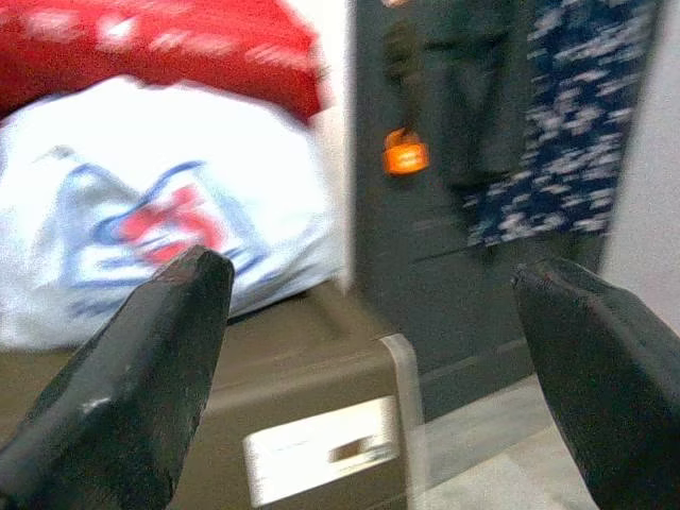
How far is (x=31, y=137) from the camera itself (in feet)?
1.160

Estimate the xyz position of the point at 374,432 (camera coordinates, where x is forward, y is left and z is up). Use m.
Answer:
(0.306, -0.025, -0.130)

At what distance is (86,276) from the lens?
336mm

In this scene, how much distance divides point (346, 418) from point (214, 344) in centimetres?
23.5

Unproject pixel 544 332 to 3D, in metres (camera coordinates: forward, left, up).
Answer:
(0.090, -0.043, -0.017)

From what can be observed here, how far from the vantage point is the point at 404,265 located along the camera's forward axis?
941 mm

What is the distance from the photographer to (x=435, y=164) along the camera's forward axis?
34.97 inches

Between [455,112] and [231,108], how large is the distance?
585 mm

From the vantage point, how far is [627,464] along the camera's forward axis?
0.066 m

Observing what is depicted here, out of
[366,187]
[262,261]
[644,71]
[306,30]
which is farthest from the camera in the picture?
[644,71]

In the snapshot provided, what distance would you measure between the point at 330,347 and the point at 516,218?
0.801 m

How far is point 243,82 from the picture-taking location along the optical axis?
424 mm

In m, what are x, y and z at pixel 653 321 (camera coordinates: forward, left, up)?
(0.069, -0.050, -0.011)

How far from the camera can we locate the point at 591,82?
943mm

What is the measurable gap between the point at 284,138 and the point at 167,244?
0.530 ft

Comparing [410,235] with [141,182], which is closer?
[141,182]

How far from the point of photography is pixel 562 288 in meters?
0.083

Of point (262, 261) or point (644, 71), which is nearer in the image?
point (262, 261)

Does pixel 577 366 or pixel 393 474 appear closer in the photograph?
pixel 577 366

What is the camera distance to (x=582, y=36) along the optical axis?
0.890 m

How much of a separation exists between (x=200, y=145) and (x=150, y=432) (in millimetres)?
337

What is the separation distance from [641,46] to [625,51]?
50 mm

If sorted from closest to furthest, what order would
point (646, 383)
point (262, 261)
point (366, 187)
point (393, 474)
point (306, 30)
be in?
point (646, 383), point (393, 474), point (262, 261), point (306, 30), point (366, 187)
